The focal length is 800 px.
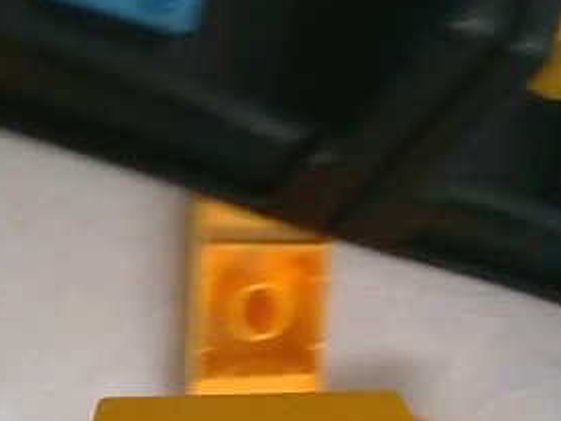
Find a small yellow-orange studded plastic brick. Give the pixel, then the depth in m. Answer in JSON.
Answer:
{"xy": [261, 342], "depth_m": 0.184}

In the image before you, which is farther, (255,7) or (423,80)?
(255,7)

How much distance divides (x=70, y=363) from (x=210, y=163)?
0.212ft

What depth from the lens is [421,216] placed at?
0.560 ft

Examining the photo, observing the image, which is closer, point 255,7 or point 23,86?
point 23,86

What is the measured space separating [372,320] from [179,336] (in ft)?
0.17

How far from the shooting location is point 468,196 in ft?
0.56

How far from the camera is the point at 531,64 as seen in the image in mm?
136

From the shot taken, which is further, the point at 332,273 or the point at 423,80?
the point at 332,273

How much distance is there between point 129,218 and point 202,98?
0.171 feet

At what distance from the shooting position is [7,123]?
0.15 meters

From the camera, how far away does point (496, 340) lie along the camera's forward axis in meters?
0.23

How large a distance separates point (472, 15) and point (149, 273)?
0.10 metres

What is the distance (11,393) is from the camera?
18.5 centimetres

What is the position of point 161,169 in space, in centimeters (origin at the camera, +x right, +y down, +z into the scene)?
(-2.4, -0.8, 16.1)

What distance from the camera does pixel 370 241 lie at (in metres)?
0.18

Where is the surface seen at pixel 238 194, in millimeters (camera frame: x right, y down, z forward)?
(-9, -3, 167)

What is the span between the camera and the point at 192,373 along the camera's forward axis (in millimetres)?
180
